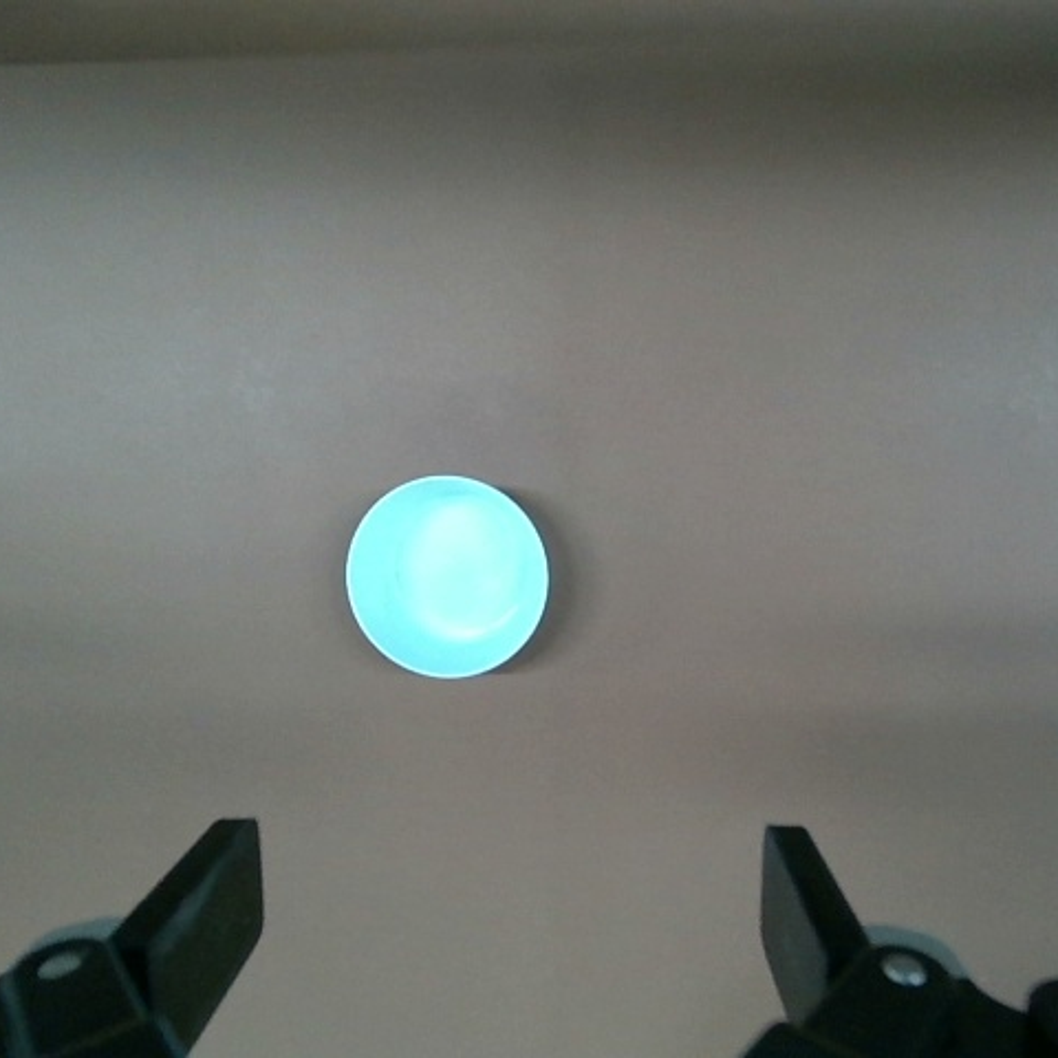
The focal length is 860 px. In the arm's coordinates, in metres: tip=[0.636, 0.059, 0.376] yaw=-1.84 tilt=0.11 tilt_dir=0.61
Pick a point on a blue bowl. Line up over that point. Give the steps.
Blue bowl: at (448, 578)
Spot straight below the gripper: (603, 598)
Gap right in the image ≈ -0.098 m
Gap up in the image ≈ 0.013 m
Image right, in the arm's axes = (cos(yaw), sin(yaw)) = (cos(-1.84), sin(-1.84)) = (-0.266, -0.964)
Image up, in the arm's axes = (-sin(yaw), cos(yaw)) = (0.964, -0.266)
Move = gap right · image right + gap up · image up = -0.098 · (-0.266, -0.964) + 0.013 · (0.964, -0.266) = (0.039, 0.091) m
Target = tip + move = (0.636, 0.059) + (0.039, 0.091) = (0.675, 0.150) m
Distance to move = √(0.039² + 0.091²) = 0.099 m
Lined up already (within 0.02 m)? 0.099 ≥ 0.02, so no
